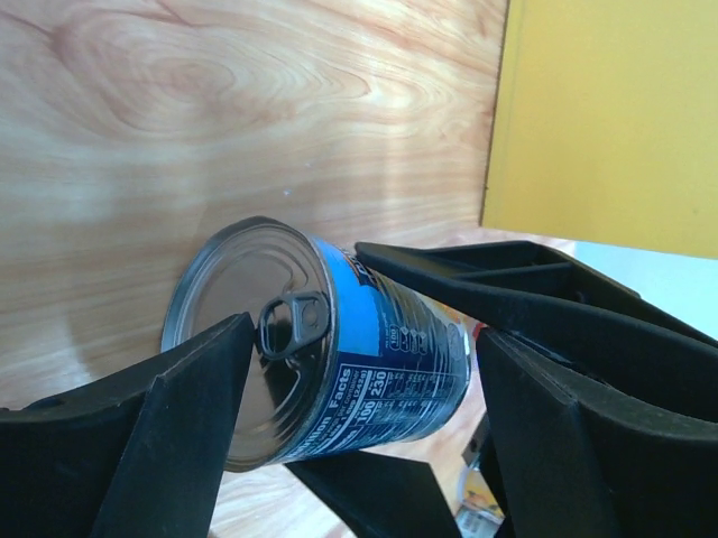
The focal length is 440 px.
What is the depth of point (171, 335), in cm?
17.0
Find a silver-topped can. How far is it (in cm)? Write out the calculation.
Pixel: (360, 367)
Endpoints: (294, 230), (335, 452)
Size in the image = √((335 − 294)² + (452 − 230)²) = 226 px
Physical size ≈ 7.8 cm
Depth = focal length × physical size ÷ size in the image = 440 × 7.8 ÷ 226 = 15.2 cm
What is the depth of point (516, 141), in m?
0.36
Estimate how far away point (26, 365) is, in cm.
13.7
